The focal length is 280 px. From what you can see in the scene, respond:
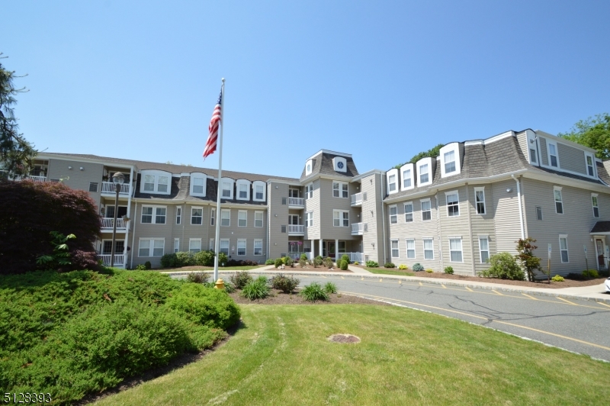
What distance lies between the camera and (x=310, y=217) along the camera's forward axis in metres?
31.4

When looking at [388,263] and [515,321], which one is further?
[388,263]

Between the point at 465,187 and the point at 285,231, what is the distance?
721 inches

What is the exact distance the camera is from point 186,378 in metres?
4.43

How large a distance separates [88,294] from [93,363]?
9.06ft

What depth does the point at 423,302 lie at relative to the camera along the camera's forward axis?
11.3m

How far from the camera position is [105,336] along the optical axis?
4.54 metres

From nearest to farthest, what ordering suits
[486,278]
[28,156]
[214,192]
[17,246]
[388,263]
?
[17,246] → [28,156] → [486,278] → [388,263] → [214,192]

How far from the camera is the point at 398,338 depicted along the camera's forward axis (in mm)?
6273

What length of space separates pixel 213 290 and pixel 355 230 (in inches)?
925

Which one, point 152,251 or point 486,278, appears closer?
point 486,278

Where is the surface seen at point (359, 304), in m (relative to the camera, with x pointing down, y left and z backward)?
(3.64, -1.97, -10.26)

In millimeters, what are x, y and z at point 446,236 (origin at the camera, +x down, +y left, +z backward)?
(2562, -10681, -21484)

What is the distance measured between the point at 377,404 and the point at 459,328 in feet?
15.0

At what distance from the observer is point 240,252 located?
3066 cm

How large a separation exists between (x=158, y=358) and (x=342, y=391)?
3.05 m

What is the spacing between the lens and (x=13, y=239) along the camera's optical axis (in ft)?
24.9

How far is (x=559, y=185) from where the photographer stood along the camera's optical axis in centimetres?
2019

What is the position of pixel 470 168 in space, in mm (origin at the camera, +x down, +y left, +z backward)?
(-2534, -12058, -20781)

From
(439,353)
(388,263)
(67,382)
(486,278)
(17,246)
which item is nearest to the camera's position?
(67,382)

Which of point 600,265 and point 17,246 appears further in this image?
point 600,265

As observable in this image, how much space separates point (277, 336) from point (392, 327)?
285 centimetres

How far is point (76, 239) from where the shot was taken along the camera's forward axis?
28.4 ft
